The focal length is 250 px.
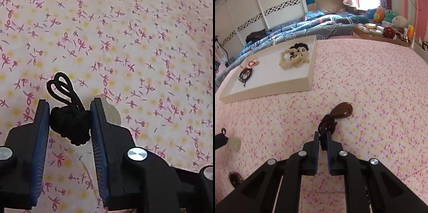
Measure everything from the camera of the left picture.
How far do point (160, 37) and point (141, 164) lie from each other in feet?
0.486

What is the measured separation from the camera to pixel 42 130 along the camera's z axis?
0.321 ft

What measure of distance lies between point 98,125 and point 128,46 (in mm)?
102

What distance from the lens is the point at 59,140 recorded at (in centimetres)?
15.0

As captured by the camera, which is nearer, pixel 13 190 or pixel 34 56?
pixel 13 190

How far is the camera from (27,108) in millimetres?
149

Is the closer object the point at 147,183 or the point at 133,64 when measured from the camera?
the point at 147,183

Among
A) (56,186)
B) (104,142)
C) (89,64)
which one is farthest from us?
(89,64)

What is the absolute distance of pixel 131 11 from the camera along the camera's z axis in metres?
0.201

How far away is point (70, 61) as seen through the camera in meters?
0.168

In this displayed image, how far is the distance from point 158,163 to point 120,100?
0.095 m

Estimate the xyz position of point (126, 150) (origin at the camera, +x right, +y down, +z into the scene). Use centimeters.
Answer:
(0.7, 1.6, 8.8)

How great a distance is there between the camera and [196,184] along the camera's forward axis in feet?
0.254

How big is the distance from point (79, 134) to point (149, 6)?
5.69 inches

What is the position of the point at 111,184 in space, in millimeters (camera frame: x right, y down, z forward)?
(2, 25, 76)

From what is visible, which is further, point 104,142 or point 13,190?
point 104,142

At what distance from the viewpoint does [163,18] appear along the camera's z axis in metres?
0.211

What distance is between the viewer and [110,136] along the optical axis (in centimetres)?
9.5

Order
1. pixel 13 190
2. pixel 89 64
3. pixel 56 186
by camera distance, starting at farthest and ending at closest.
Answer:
pixel 89 64 > pixel 56 186 > pixel 13 190

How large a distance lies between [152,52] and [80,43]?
0.058m

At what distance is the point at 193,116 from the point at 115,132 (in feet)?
0.363

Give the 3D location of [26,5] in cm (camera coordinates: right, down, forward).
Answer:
(-5.9, -7.4, 16.9)

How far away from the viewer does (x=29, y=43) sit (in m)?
0.161
